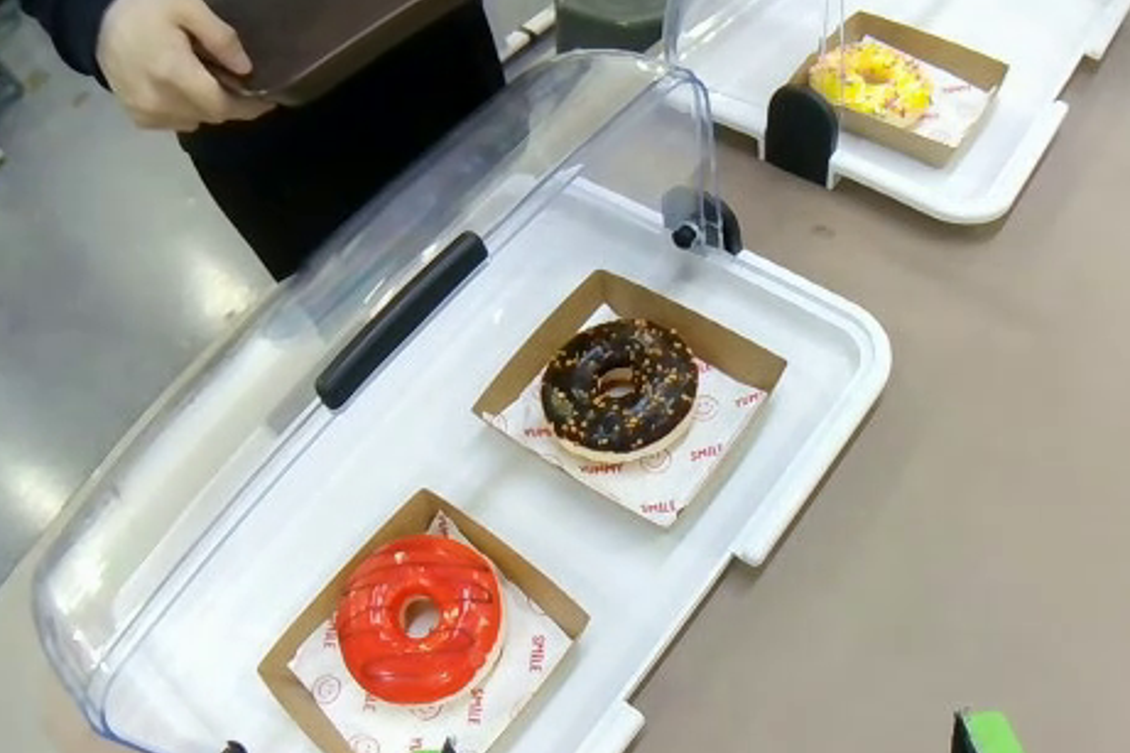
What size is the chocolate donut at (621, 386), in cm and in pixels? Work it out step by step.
True size ~ 9.1 cm
Edge pixels: (542, 389), (697, 389)
Apparent size = 697 - 542 = 155 px
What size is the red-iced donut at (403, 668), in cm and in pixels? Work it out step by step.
True size ~ 9.0 cm
Edge pixels: (420, 535), (420, 702)
Apparent size = 702 - 535 = 167 px
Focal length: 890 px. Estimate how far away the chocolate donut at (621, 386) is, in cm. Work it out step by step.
Distance = focal length * true size / apparent size = 890 * 9.1 / 155 = 52.3 cm
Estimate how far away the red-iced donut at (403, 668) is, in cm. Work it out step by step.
Distance = focal length * true size / apparent size = 890 * 9.0 / 167 = 48.0 cm
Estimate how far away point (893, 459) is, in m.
0.522
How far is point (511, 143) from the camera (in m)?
0.400
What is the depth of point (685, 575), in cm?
47.9
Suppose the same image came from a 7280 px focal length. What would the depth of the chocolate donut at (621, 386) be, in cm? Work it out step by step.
Distance = focal length * true size / apparent size = 7280 * 9.1 / 155 = 427.4 cm
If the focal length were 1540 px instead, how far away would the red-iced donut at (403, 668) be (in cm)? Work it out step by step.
Distance = focal length * true size / apparent size = 1540 * 9.0 / 167 = 83.0 cm
